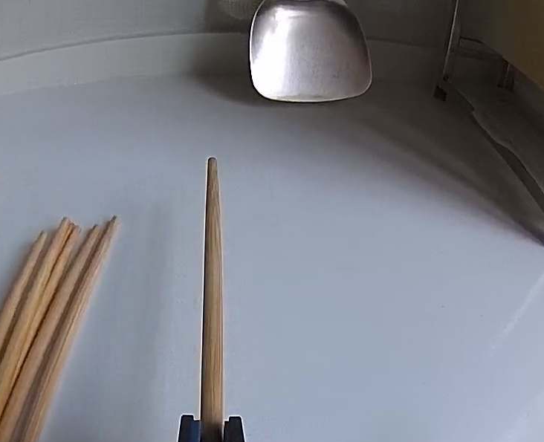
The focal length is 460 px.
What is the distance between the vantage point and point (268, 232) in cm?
23.9

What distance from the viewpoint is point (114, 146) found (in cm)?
30.2

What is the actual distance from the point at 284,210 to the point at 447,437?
0.15m

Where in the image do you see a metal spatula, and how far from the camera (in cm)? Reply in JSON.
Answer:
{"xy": [308, 44], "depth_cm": 32.5}

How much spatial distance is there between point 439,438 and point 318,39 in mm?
278

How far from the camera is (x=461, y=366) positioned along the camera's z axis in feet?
0.60

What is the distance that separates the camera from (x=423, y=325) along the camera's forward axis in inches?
7.85

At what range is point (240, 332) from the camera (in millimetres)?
189

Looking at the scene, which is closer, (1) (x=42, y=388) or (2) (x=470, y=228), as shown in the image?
(1) (x=42, y=388)

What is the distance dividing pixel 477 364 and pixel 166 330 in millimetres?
140

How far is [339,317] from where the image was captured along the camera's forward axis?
19.9 cm

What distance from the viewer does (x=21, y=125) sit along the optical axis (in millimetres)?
335

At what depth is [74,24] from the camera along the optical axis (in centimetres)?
37.0

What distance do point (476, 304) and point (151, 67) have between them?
33.6 cm

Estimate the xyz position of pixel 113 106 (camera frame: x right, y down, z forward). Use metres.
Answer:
(-0.126, -0.099, 0.355)

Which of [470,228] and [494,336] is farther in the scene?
[470,228]

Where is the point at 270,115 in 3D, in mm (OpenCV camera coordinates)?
(0, -81, 344)

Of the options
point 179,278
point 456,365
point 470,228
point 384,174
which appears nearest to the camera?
point 456,365
